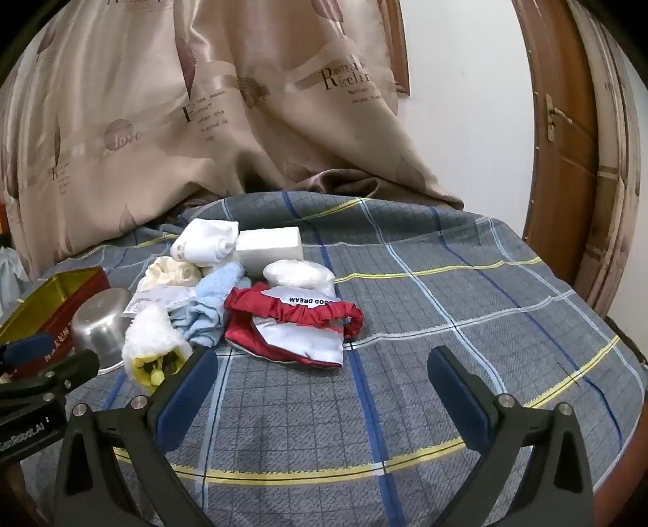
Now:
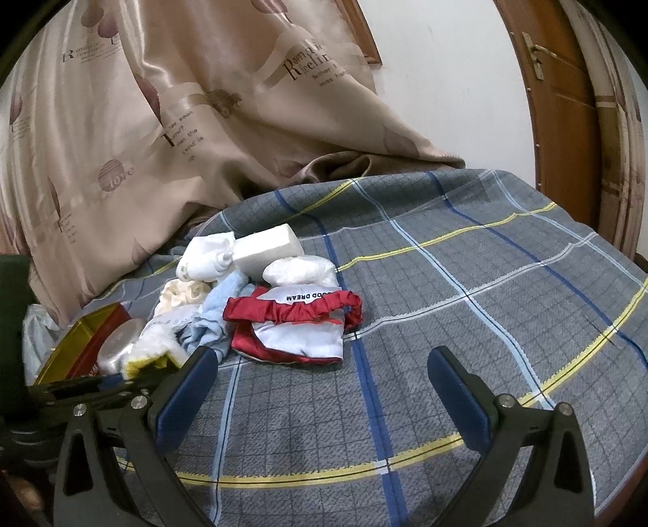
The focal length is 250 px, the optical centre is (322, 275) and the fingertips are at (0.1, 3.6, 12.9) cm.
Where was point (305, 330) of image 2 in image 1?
[309, 333]
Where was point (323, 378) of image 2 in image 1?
[320, 381]
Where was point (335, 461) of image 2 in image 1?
[334, 461]
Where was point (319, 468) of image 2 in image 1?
[318, 467]
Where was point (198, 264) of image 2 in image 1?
[198, 246]
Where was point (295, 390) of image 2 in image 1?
[292, 389]
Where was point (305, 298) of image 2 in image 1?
[308, 302]
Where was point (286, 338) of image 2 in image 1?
[291, 338]
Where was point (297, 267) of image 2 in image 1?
[302, 271]
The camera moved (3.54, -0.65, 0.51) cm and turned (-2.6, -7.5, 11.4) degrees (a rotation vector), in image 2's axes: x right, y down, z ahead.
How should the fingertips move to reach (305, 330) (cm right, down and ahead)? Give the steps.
Same point in image 1: (309, 333)
Lens distortion: small
Corrected for the turn = (309, 333) rotated by (2.6, 7.5, -11.4) degrees = (352, 320)
Disparity in x = 352 - 305 = 47 px
Pixels from centre = 352 - 322 = 30 px
Depth = (focal length * move right - pixels from centre * move ahead) / disparity = (250 * 3.54 - 30 * 0.51) / 47 = (885 - 15.3) / 47 = 869.7 / 47 = 18.5 cm
Right of the camera = (x - centre x) * depth / focal length = (305 - 322) * 18.5 / 250 = -1.3 cm
Down from the camera = (y - centre y) * depth / focal length = (330 - 275) * 18.5 / 250 = 4.1 cm
Offset = (right, down, depth) - fingertips = (-1.3, 4.1, 18.5) - (0.1, 3.6, 12.9) = (-1.4, 0.5, 5.6) cm
Is that point where the fingertips would close? no
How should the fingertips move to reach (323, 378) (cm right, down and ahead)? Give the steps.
Same point in image 1: (320, 381)
Lens distortion: small
Corrected for the turn = (320, 381) rotated by (2.6, 7.5, -11.4) degrees = (372, 364)
Disparity in x = 372 - 323 = 49 px
Pixels from centre = 372 - 322 = 50 px
Depth = (focal length * move right - pixels from centre * move ahead) / disparity = (250 * 3.54 - 50 * 0.51) / 49 = (885 - 25.5) / 49 = 859.5 / 49 = 17.5 cm
Right of the camera ~ 0.1 cm
Down from the camera ~ 7.6 cm
Offset = (right, down, depth) - fingertips = (0.1, 7.6, 17.5) - (0.1, 3.6, 12.9) = (0.0, 4.0, 4.6) cm
Is that point where the fingertips would close? no
